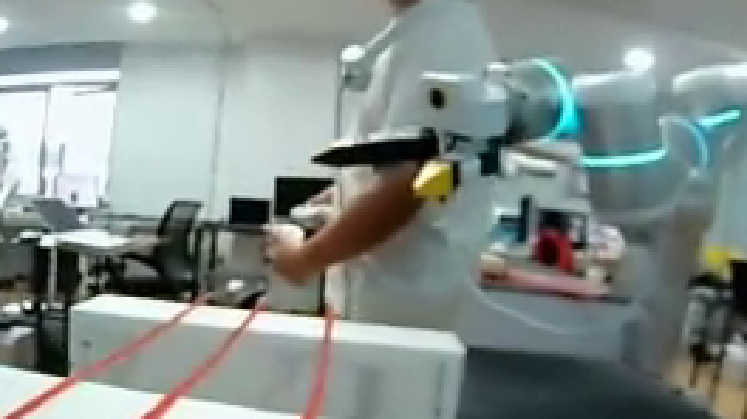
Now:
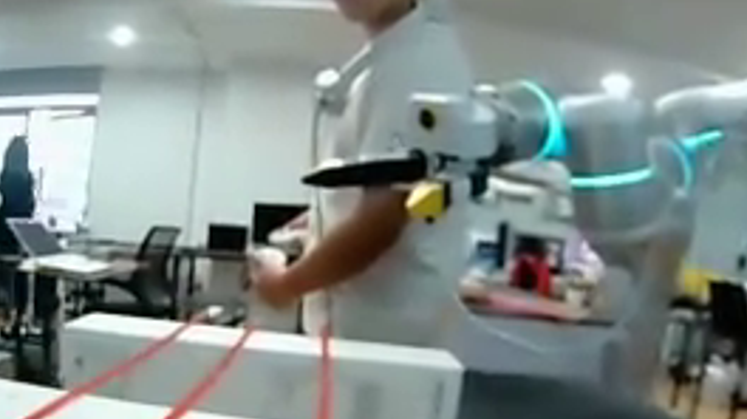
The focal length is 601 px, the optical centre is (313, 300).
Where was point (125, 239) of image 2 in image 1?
[147, 213]
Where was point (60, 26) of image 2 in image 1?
[79, 4]
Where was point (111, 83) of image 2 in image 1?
[132, 59]
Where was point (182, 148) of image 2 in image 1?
[204, 122]
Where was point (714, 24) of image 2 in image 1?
[736, 0]
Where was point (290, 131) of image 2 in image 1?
[313, 105]
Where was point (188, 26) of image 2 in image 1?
[208, 2]
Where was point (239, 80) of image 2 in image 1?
[260, 55]
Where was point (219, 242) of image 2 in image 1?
[241, 215]
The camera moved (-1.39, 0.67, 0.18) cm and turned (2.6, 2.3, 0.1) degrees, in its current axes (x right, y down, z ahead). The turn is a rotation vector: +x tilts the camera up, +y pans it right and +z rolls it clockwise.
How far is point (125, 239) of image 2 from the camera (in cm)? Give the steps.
Same point in image 1: (147, 213)
Lens distortion: small
Corrected for the turn = (147, 213) rotated by (-2.6, -2.3, -0.1) degrees = (122, 240)
Parallax in x = 122 - 125 = -3 px, too small to triangulate
Estimated depth ~ 491.4 cm
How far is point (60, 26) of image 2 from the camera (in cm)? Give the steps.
Same point in image 1: (79, 4)
Lens distortion: too large to triangulate
Estimated depth ~ 398.2 cm
